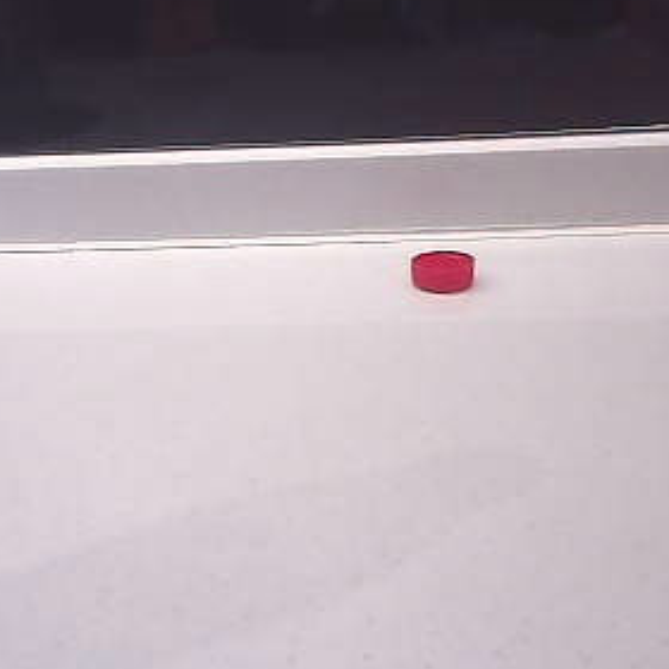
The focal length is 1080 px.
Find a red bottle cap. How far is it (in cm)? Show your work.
Location: (433, 271)
Opposite edges: (412, 272), (474, 272)
Size in pixels = 474 - 412 = 62 px
Real size ≈ 3.2 cm
Distance = focal length × real size / size in pixels = 1080 × 3.2 / 62 = 55.7 cm
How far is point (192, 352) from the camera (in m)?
0.511
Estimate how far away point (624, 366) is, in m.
0.473
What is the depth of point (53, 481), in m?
0.405
